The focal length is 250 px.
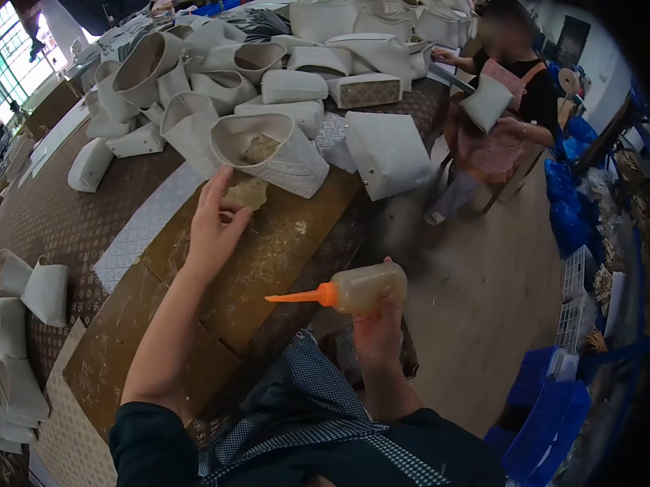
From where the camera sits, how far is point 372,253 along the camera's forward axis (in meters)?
1.242

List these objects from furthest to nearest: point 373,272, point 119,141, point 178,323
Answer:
point 119,141 → point 373,272 → point 178,323

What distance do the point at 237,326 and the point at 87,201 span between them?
0.623m

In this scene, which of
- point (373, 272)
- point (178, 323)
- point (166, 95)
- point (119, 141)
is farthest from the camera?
point (119, 141)

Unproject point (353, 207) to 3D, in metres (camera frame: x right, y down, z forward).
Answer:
(0.056, -0.068, 0.472)

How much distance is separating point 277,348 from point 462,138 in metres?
1.057

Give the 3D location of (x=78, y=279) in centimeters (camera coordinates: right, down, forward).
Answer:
(-59.4, 9.1, 37.6)

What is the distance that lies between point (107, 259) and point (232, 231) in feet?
1.246

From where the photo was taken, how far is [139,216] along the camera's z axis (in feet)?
1.486

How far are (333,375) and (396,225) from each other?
89.7cm

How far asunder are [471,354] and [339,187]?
3.672ft

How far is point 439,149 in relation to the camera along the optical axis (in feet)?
4.605

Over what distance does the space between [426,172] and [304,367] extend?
52.1 centimetres

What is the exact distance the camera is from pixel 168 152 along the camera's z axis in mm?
539

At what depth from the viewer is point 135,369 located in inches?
8.39

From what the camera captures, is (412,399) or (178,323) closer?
(178,323)

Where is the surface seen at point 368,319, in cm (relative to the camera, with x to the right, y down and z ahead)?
(7.1, 11.9, 37.6)

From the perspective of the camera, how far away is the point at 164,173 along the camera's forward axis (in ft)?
1.667

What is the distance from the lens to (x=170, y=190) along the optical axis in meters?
0.480

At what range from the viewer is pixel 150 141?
19.28 inches

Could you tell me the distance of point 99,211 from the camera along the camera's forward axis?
455 mm

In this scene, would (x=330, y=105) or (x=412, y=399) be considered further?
(x=330, y=105)

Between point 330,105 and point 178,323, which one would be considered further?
point 330,105
